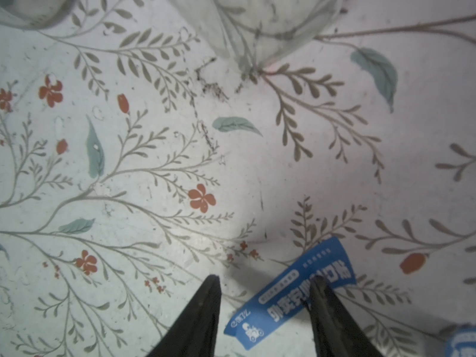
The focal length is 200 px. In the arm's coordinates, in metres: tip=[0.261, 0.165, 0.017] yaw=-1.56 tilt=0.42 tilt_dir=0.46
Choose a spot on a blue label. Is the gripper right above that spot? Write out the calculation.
Blue label: pixel (287, 296)
Going straight down, the gripper lands at: (268, 279)
Error right in the picture ≈ 0.010 m
Error up in the picture ≈ -0.007 m
Picture right, in the arm's axes = (cos(yaw), sin(yaw)) = (cos(-1.56), sin(-1.56)) = (0.011, -1.000)
Picture up, in the arm's axes = (-sin(yaw), cos(yaw)) = (1.000, 0.011)
Move = error right × picture right + error up × picture up = 0.010 × (0.011, -1.000) + (-0.007) × (1.000, 0.011) = (-0.007, -0.010) m
Target = tip + move = (0.261, 0.165) + (-0.007, -0.010) = (0.254, 0.155) m
Length of the move = √((-0.007)² + (-0.010)²) = 0.012 m
Lined up (within 0.02 m)? 0.012 < 0.02, so yes
